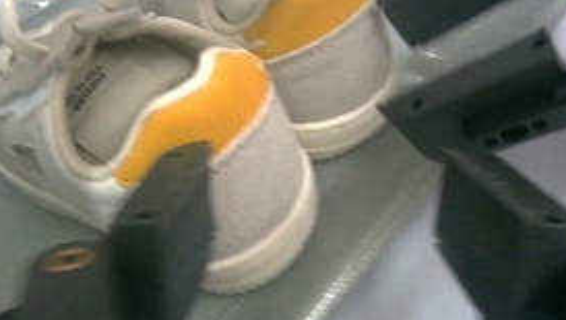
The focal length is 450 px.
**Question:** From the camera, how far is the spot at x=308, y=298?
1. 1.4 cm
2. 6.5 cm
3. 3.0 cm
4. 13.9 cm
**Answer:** 4

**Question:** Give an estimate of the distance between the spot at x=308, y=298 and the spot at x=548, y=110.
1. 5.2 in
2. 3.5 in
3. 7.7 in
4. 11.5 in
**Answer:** 2

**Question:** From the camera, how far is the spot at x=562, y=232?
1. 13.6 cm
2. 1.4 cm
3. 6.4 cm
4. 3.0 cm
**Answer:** 3

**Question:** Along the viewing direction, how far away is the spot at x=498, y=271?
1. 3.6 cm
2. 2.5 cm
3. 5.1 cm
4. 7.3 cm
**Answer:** 4

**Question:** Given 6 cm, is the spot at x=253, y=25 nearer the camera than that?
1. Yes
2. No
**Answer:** 2

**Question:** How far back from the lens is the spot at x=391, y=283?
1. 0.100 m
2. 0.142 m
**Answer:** 2

